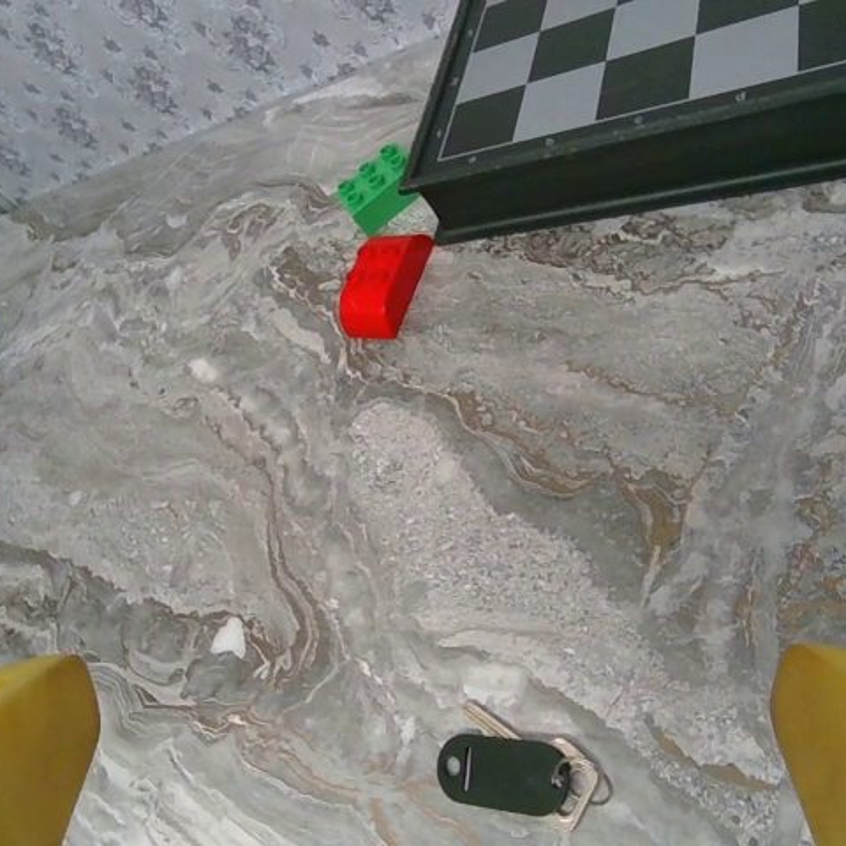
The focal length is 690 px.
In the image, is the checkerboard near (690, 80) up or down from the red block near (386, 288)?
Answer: up
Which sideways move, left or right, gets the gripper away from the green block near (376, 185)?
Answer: right
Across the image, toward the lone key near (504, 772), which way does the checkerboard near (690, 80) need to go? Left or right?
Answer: left
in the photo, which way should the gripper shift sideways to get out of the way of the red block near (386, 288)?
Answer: right
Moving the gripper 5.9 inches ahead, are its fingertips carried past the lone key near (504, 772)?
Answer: Yep
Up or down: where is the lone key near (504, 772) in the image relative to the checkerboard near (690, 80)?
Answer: down
